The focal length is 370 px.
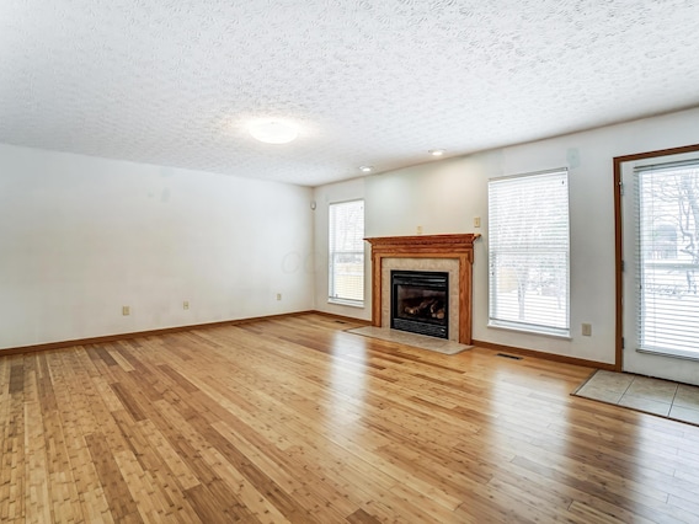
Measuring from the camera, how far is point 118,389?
10.5 ft

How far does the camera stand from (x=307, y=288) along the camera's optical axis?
709 cm

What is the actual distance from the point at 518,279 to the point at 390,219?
2.16m

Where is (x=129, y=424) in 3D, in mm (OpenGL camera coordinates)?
(-1486, -1106, -2520)

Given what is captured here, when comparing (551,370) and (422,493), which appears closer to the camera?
(422,493)

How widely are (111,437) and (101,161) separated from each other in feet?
13.1

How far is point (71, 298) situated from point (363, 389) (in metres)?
4.05

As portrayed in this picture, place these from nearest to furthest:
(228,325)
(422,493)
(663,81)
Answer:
1. (422,493)
2. (663,81)
3. (228,325)

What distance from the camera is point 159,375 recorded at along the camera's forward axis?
354 centimetres

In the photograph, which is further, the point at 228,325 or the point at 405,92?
the point at 228,325

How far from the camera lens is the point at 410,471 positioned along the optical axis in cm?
193

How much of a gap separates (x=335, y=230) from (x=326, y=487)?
523 cm

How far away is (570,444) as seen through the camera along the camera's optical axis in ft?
7.18

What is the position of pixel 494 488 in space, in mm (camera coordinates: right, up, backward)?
(714, -1118, -1778)

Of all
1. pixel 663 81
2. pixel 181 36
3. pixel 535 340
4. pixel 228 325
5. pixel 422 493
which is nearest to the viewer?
pixel 422 493

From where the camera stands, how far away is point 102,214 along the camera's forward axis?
4.95m

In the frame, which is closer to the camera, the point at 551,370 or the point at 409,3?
the point at 409,3

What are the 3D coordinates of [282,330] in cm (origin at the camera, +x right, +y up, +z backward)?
(-102, -105, -563)

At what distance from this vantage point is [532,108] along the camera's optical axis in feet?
10.5

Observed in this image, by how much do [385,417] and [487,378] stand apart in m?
1.32

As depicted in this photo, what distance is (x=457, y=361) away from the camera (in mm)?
3951

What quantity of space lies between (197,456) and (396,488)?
114 centimetres

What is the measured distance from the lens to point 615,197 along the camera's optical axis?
11.6ft
